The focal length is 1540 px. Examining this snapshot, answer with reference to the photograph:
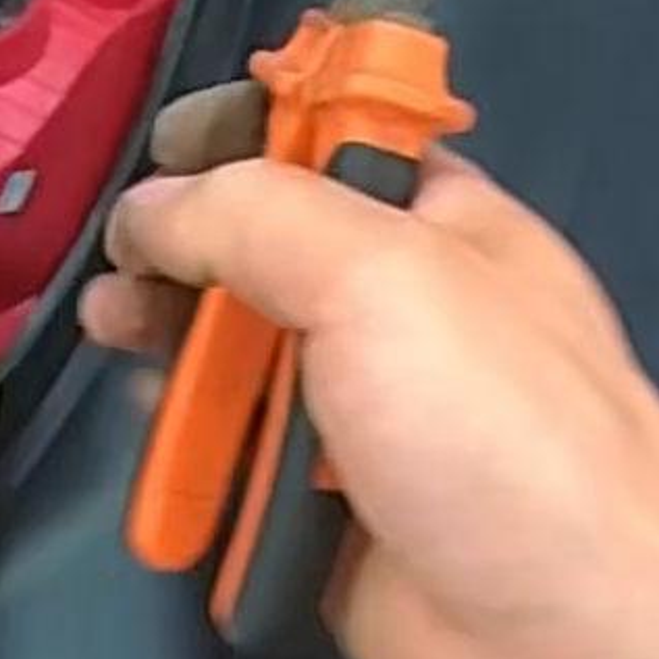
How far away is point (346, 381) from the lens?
23.6cm

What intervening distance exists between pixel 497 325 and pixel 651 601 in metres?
0.05

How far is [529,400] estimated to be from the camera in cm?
23.2

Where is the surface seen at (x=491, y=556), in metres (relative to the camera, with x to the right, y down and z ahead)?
(0.024, 0.034, 0.231)

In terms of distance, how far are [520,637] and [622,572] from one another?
0.02 metres

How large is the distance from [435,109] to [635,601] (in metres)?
0.09

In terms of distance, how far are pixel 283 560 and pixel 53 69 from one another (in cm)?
19.3

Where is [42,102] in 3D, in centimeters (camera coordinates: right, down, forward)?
(-7.7, -6.1, 41.5)

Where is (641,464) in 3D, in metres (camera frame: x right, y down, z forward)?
(0.048, 0.021, 0.237)

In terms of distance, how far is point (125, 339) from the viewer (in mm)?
312

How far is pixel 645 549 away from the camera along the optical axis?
23.0 centimetres

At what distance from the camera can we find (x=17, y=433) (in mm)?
479

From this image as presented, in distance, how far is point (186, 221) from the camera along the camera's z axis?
262mm

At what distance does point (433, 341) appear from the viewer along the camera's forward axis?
0.763 ft

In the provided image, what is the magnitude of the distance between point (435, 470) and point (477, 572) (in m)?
0.02

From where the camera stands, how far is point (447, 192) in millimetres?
271

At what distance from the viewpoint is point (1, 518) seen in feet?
1.56

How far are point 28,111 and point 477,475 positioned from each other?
22.7 centimetres
